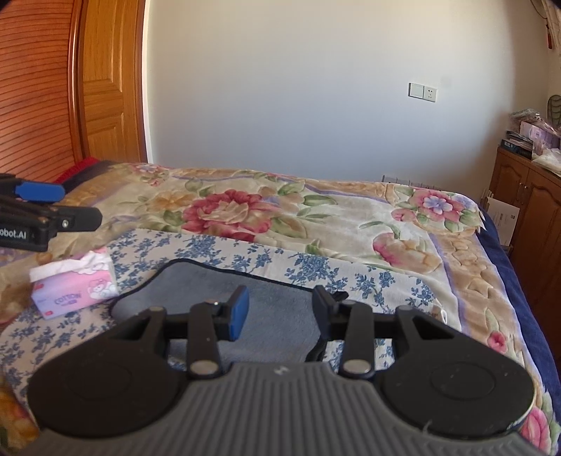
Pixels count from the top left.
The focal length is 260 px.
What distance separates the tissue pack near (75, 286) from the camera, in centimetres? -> Approx. 29 cm
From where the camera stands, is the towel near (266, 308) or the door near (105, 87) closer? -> The towel
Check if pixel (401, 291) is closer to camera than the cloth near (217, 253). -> Yes
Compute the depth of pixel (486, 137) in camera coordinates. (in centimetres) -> Approx. 115 cm
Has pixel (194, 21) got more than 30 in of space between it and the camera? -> Yes
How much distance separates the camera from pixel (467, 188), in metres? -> Approx. 1.34 m
